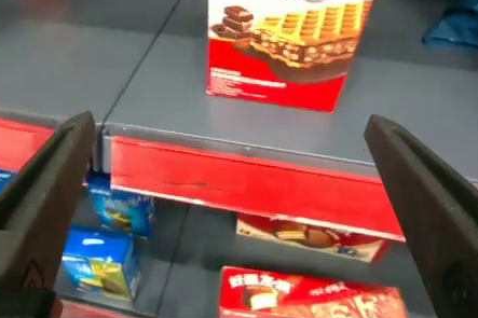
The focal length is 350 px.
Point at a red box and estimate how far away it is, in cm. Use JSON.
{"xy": [312, 292], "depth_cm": 51.0}
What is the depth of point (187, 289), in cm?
63.8
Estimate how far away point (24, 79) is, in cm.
31.4
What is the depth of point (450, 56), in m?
0.347
